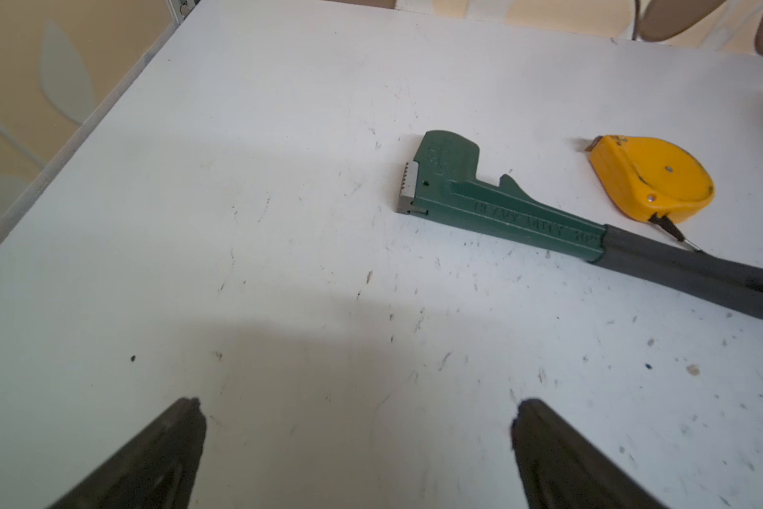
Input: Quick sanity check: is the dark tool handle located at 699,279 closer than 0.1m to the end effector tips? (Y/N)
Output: N
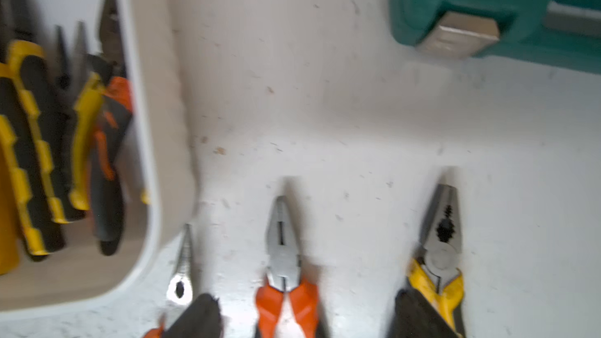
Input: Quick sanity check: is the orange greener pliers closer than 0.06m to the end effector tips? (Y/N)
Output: N
